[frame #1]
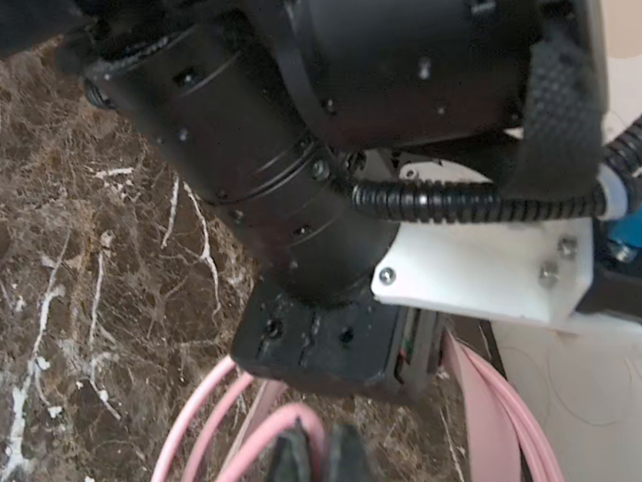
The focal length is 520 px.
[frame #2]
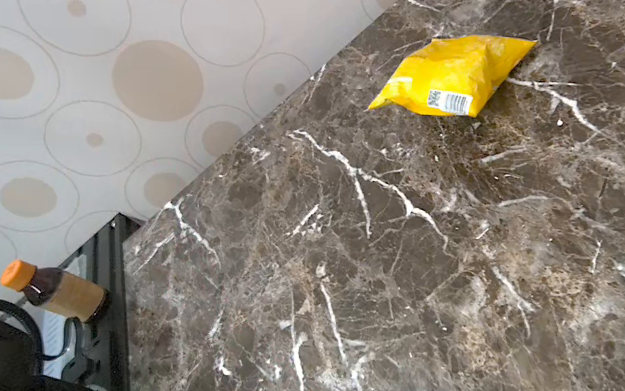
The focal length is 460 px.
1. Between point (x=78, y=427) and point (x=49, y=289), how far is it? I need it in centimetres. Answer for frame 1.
11.7 cm
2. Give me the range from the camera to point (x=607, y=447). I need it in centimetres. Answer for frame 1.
63.2 cm
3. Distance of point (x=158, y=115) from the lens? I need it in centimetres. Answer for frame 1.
12.8 cm
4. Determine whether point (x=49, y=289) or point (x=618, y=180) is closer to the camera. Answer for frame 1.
point (x=618, y=180)
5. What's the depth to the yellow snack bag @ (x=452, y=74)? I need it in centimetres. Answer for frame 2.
39.8 cm
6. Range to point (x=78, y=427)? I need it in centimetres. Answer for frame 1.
47.1 cm
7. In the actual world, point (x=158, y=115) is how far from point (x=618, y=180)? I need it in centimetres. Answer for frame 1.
11.8 cm
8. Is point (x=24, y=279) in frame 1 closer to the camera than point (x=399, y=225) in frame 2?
no
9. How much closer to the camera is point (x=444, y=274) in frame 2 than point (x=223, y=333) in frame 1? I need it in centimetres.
19.7 cm
